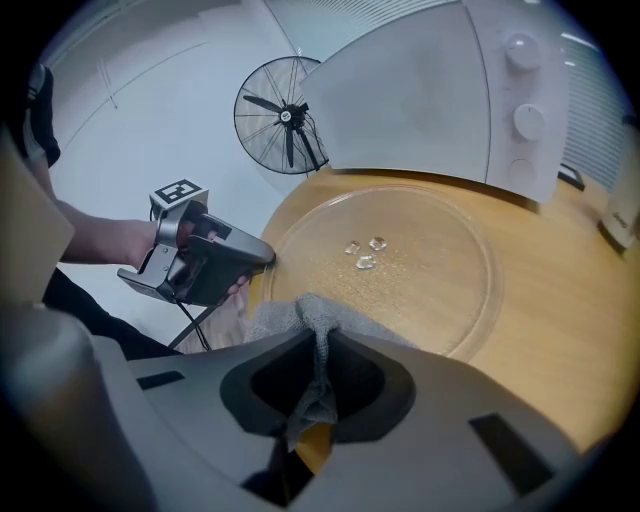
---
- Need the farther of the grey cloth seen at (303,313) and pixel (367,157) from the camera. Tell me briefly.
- Probably pixel (367,157).
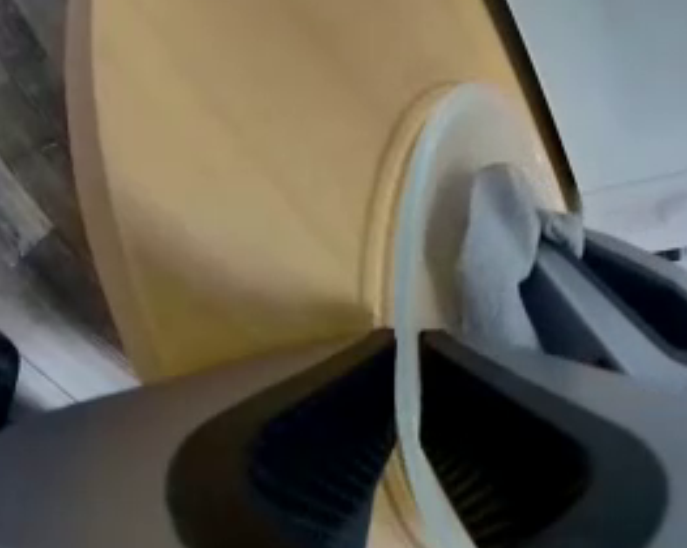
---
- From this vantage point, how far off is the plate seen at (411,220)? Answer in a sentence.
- That's 0.138 metres.
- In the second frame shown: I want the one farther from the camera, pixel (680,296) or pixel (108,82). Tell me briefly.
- Looks like pixel (680,296).
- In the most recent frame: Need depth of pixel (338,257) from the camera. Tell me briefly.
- 0.120 metres, roughly.
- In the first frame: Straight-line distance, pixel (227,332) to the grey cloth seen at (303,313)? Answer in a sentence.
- They're about 1.451 metres apart.
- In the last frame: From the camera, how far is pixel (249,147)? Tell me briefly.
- 0.091 metres from the camera.
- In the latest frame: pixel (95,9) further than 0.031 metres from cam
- yes
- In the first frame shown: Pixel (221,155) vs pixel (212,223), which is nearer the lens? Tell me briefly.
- Going with pixel (212,223).
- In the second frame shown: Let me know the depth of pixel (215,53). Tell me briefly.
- Estimated at 0.082 metres.
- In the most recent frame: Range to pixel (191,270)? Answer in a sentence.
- It's roughly 0.082 metres from the lens.
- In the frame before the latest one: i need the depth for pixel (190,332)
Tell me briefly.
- 1.415 metres from the camera.
